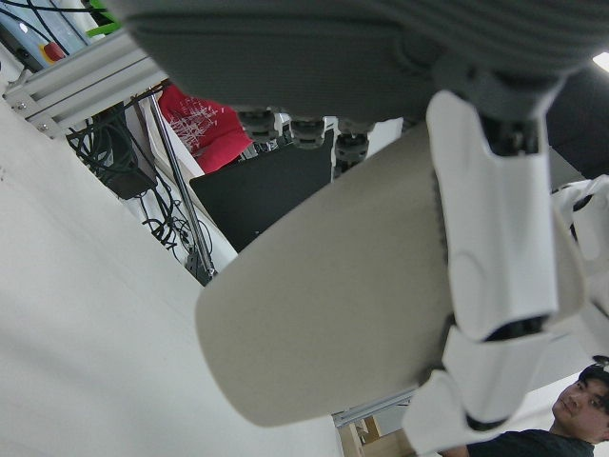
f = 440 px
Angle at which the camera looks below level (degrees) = 6
